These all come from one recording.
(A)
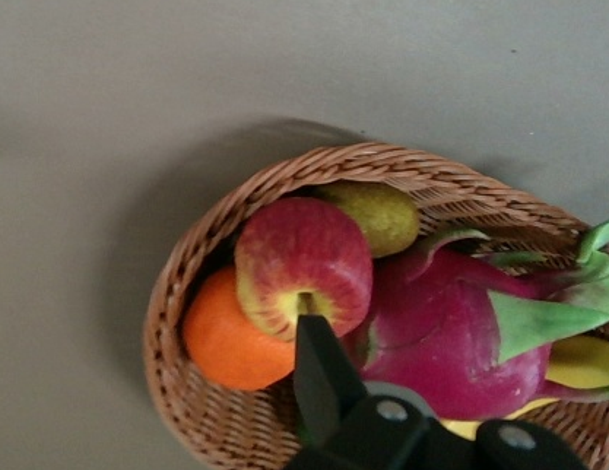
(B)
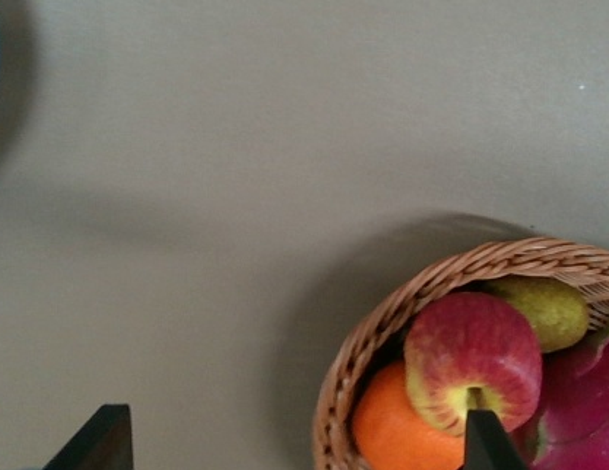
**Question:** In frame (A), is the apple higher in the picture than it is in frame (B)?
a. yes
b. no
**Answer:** a

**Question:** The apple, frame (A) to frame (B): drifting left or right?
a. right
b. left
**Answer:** a

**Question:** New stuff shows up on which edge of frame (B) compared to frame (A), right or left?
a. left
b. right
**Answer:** a

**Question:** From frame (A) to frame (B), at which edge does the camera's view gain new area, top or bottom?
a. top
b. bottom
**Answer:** a

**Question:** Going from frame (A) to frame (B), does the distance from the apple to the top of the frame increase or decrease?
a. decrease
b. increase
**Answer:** b

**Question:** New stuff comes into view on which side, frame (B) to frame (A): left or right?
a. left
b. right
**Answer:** b

